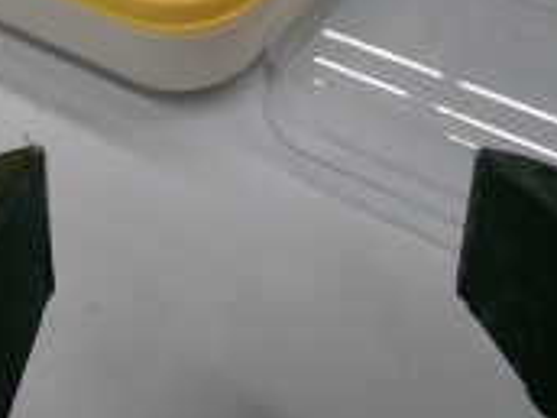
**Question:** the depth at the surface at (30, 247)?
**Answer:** Estimated at 3.4 in.

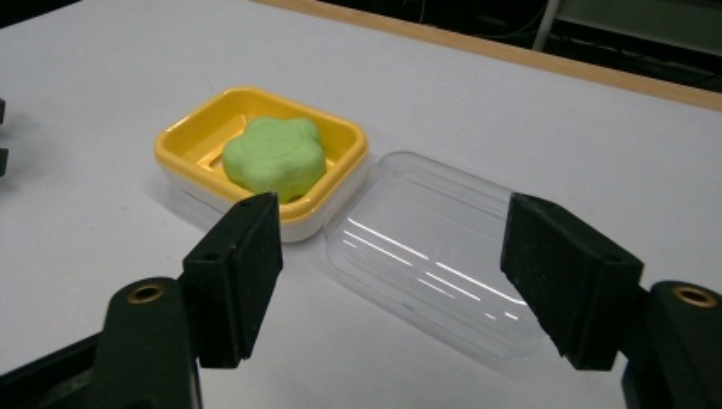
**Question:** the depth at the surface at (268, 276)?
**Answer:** Estimated at 3.4 in.

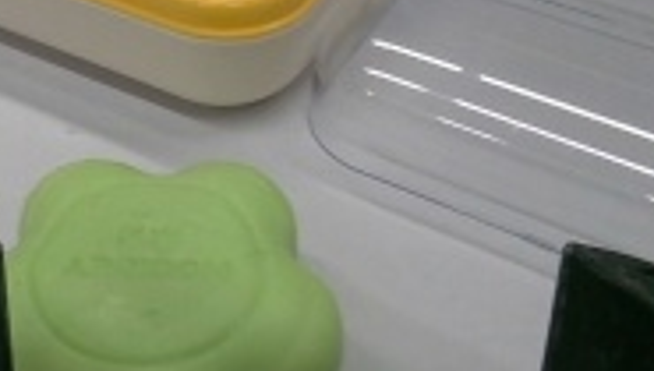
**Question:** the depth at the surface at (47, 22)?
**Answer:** Estimated at 7.6 in.

